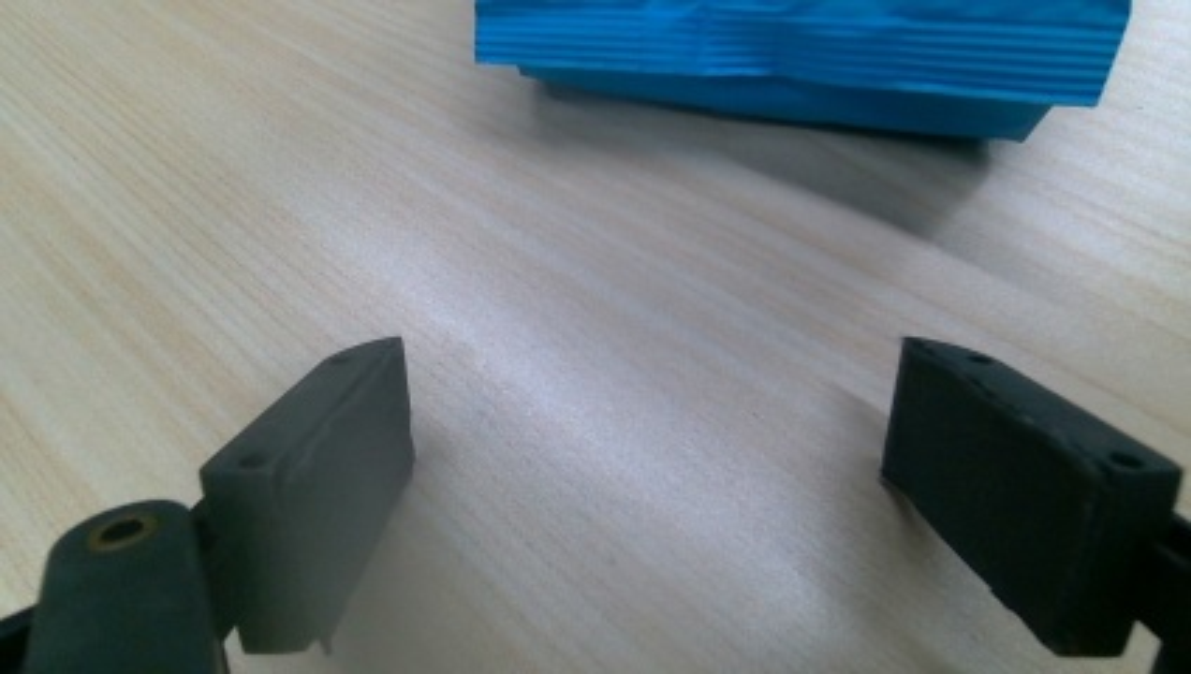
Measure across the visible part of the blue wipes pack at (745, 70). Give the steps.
True size ≈ 10.3 cm
Edges: (521, 70), (1108, 70)
Size in the image = 1108 - 521 = 587 px
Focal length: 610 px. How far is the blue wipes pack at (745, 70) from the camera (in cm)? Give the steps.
Distance = focal length × true size / size in the image = 610 × 10.3 / 587 = 10.7 cm
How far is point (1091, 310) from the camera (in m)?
0.116
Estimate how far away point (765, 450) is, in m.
0.104
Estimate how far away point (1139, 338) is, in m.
0.112
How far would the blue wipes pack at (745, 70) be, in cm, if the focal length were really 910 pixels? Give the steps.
Distance = focal length × true size / size in the image = 910 × 10.3 / 587 = 16.0 cm
